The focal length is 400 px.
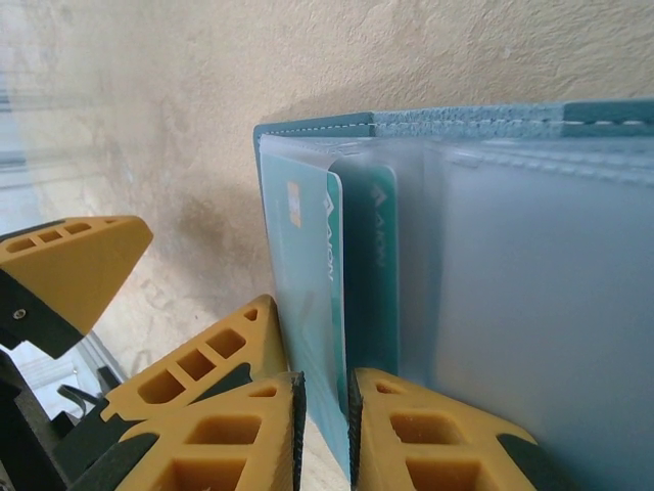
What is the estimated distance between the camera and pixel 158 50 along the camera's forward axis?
6.68 inches

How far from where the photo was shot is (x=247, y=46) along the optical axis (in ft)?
0.419

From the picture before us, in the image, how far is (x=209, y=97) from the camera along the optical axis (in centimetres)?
15.1

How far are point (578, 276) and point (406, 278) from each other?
0.114 ft

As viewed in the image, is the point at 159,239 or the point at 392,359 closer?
the point at 392,359

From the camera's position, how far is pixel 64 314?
19.1 centimetres

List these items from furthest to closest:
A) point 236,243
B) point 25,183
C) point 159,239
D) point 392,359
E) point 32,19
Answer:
point 25,183, point 32,19, point 159,239, point 236,243, point 392,359

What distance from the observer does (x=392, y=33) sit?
9.0 cm

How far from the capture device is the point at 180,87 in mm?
165

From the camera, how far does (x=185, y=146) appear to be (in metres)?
0.175

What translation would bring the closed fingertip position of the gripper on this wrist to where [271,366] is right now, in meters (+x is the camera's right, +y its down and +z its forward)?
(-0.017, 0.004, 0.030)

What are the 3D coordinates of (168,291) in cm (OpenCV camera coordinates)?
(-9.3, 2.9, 23.9)

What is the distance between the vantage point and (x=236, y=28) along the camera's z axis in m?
0.129

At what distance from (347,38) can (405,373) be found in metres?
0.083

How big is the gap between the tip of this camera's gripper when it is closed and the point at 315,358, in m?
0.016

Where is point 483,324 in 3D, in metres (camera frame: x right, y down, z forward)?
(0.030, 0.015, 0.075)

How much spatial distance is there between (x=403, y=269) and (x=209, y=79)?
0.107 metres

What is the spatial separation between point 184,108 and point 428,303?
0.438 feet

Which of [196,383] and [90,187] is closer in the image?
[196,383]

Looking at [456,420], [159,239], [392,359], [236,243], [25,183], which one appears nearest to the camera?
[456,420]

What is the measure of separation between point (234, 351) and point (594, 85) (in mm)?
117

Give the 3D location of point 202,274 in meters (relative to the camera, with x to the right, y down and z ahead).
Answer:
(-0.060, 0.015, 0.197)

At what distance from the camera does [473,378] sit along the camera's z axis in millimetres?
79

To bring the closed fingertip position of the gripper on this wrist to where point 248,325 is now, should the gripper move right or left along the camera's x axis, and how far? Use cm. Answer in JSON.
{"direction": "left", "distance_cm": 2.6}

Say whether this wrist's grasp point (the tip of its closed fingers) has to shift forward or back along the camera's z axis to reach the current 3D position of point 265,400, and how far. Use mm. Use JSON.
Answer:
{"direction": "back", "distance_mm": 20}

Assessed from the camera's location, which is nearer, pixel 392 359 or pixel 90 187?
pixel 392 359

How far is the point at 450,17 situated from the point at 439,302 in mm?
57
